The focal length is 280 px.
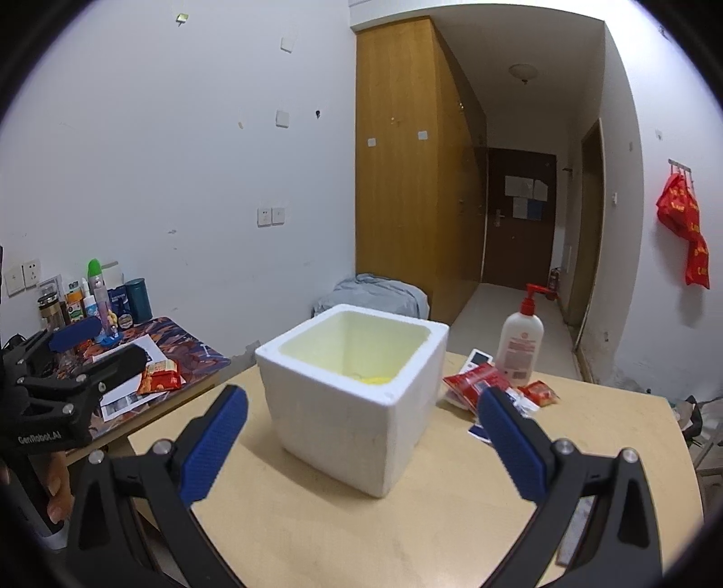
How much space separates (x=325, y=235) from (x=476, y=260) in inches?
92.37

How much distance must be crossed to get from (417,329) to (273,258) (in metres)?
1.15

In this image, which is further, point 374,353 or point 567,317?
point 567,317

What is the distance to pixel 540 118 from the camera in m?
2.62

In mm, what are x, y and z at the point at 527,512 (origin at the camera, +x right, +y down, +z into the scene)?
(200, 247, 221)

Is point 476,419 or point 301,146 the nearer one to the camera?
point 476,419

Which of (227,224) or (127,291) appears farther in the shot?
(227,224)

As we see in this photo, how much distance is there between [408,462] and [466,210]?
2.48 metres

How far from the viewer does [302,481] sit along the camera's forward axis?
298mm

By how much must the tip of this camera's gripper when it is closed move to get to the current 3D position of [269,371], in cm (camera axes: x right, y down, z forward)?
(-10.2, 3.3, 15.8)

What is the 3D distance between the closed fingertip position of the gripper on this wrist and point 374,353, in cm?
28.3

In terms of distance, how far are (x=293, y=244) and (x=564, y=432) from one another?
4.699 ft

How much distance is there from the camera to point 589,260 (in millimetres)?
2075

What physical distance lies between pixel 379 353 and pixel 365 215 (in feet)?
5.27

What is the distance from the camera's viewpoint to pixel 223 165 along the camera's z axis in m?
0.97

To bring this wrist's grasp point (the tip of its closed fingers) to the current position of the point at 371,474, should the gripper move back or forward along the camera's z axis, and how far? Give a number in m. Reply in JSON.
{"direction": "forward", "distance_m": 0.130}

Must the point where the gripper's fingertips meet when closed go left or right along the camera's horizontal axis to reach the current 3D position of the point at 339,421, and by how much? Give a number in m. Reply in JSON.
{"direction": "left", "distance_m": 0.023}

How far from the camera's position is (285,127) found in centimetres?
117.8

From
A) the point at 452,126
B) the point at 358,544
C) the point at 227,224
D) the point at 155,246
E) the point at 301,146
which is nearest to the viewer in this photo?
the point at 358,544

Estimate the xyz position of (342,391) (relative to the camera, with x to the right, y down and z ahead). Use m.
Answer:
(-0.017, 0.073, 0.234)

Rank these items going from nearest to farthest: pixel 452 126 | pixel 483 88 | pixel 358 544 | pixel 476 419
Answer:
pixel 358 544
pixel 476 419
pixel 452 126
pixel 483 88

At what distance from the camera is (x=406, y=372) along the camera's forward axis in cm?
25.7

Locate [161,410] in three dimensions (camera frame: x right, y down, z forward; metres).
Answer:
(-0.391, 0.198, 0.407)

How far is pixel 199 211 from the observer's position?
0.94 m

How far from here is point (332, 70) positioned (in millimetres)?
1300

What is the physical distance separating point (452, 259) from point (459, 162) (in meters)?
0.80

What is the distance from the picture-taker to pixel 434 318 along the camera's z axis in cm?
192.2
